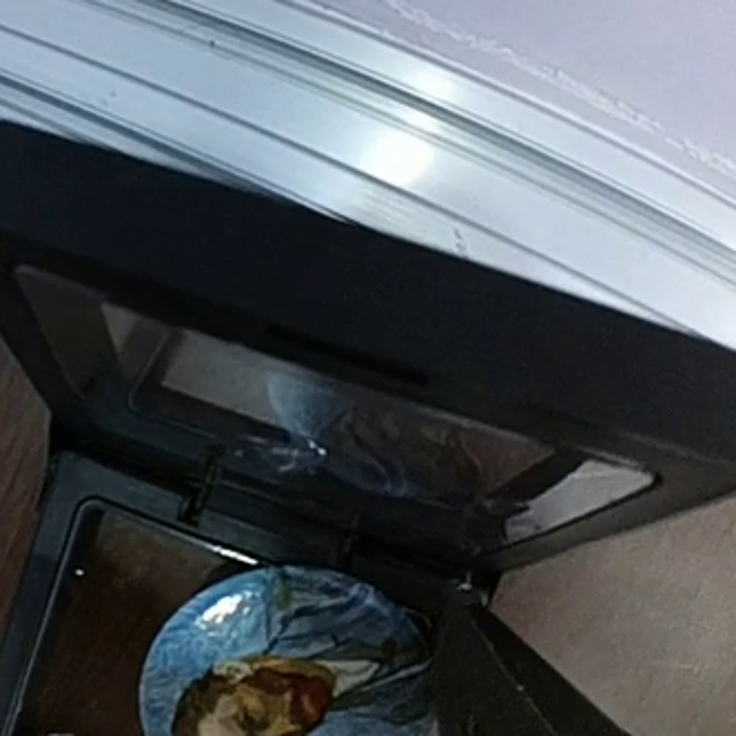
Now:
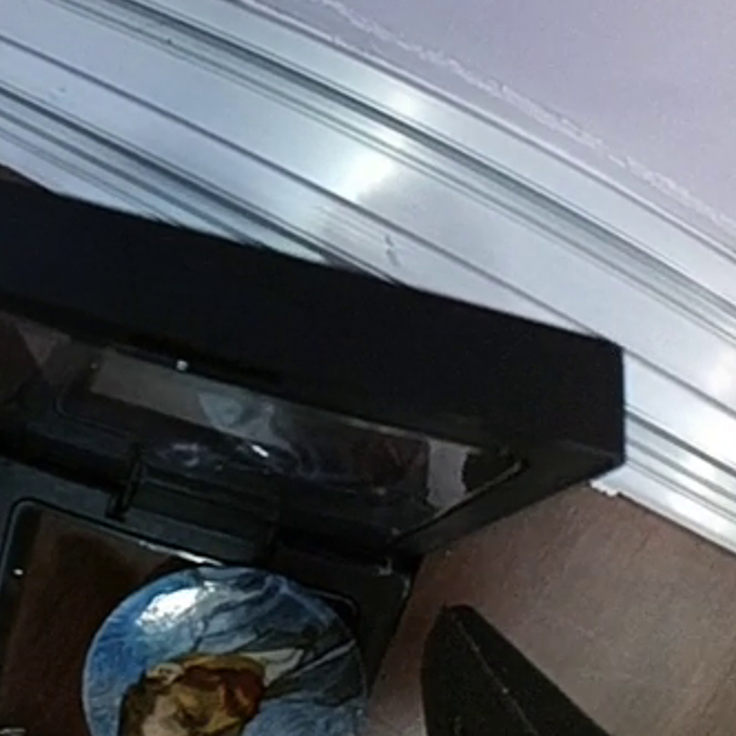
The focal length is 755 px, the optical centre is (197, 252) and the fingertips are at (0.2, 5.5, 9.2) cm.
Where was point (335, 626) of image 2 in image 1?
[416, 642]
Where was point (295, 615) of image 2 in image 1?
[378, 626]
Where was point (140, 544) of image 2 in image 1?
[212, 549]
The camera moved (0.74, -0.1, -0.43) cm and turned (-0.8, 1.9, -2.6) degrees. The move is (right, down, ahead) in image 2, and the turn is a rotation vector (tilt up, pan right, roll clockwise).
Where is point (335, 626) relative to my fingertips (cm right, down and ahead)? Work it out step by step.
Same point in image 1: (416, 642)
Lens distortion: too large to triangulate
Depth by eye ~ 9.9 cm
Right of the camera ~ 2.0 cm
Down from the camera ~ 5.4 cm
Offset = (right, down, depth) - fingertips = (2.0, 5.4, 9.9) - (0.2, 5.5, 9.2) = (1.8, -0.1, 0.7) cm
If I closed now, would that point be between the fingertips? maybe
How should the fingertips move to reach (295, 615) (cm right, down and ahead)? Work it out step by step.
Same point in image 1: (378, 626)
Lens distortion: too large to triangulate
Depth by eye ~ 10.0 cm
Right of the camera ~ 1.4 cm
Down from the camera ~ 5.2 cm
Offset = (right, down, depth) - fingertips = (1.4, 5.2, 10.0) - (0.2, 5.5, 9.2) = (1.2, -0.3, 0.8) cm
If I closed now, would that point be between the fingertips? maybe
